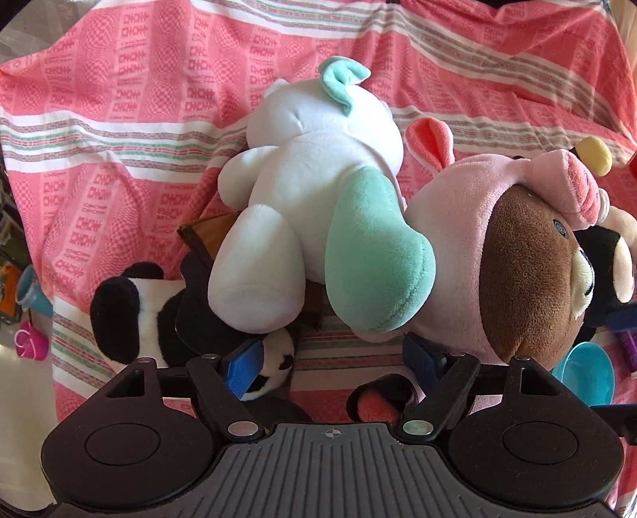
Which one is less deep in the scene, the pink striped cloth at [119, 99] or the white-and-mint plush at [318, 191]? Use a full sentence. Comparing the pink striped cloth at [119, 99] with the white-and-mint plush at [318, 191], the nearer to the camera is the white-and-mint plush.
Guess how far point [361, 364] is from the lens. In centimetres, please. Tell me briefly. Point [361, 364] sits 20.8 centimetres from the camera.
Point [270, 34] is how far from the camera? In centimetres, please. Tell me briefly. Point [270, 34] has a depth from the camera of 31.1 centimetres.
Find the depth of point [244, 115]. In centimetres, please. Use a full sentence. In this image, the depth of point [244, 115] is roughly 31.1 centimetres.
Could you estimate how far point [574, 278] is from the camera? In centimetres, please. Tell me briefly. Point [574, 278] has a depth from the camera of 9.9 centimetres.
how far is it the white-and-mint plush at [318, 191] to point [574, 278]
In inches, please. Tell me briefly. The white-and-mint plush at [318, 191] and point [574, 278] are 5.1 inches apart.
